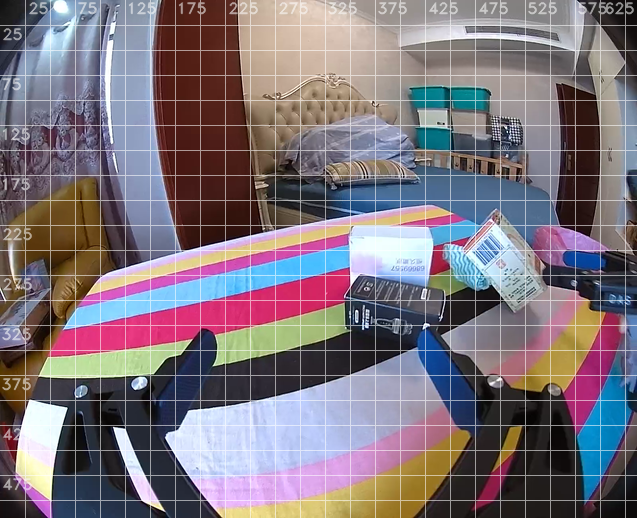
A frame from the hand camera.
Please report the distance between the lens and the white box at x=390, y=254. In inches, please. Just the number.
9.9
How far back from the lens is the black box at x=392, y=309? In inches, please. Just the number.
7.6
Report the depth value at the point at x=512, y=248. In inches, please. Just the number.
7.3
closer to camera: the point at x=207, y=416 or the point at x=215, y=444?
point at x=215, y=444
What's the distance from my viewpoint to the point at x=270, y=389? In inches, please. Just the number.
6.9
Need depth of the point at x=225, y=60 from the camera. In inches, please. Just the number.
20.2
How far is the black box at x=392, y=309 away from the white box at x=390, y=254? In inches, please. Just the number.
3.0
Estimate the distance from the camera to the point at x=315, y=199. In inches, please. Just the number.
58.6
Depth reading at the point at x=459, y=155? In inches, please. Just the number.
106.6
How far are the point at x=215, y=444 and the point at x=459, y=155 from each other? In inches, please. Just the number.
142.0
